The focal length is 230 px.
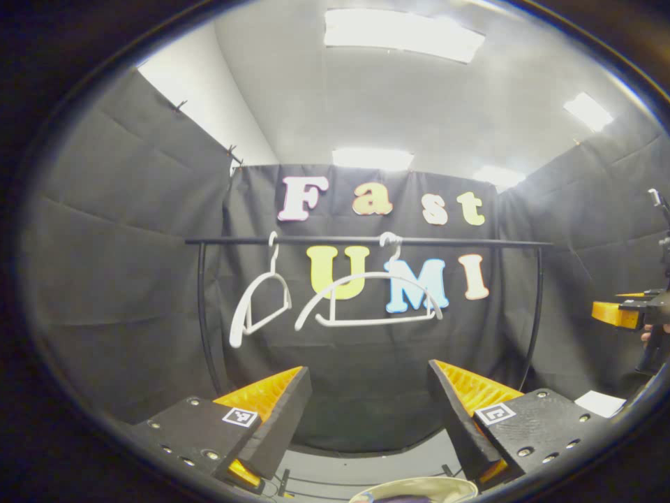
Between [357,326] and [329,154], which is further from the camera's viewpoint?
[329,154]

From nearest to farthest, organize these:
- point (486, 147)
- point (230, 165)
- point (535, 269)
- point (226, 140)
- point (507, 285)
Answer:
point (535, 269) < point (507, 285) < point (230, 165) < point (226, 140) < point (486, 147)

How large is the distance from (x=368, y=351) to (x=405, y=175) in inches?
50.97

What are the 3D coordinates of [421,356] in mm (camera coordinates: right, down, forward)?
(449, 647, 1013)

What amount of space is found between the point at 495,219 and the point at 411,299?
3.097 ft

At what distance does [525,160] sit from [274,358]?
4.429 metres

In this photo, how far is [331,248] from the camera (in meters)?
1.273

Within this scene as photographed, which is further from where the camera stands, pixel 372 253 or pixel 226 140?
pixel 226 140

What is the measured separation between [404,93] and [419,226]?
1.875 metres

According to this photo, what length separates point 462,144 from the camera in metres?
2.536

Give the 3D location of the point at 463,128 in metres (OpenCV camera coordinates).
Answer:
(1.644, -1.890, 2.176)

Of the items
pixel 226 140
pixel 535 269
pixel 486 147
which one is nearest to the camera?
pixel 535 269

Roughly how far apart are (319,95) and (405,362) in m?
2.877

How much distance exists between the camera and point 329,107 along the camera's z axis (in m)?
2.171

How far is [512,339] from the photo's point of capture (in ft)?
2.905

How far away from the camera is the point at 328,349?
1047 millimetres

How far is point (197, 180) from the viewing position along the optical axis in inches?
40.59

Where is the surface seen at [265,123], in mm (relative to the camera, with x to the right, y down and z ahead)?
(-983, -1921, 2415)

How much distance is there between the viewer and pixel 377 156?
126.04 inches

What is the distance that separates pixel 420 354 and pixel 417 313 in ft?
0.871

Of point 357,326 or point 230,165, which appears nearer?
point 357,326

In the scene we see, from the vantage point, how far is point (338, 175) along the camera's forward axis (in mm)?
1424

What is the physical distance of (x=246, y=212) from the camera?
1315mm
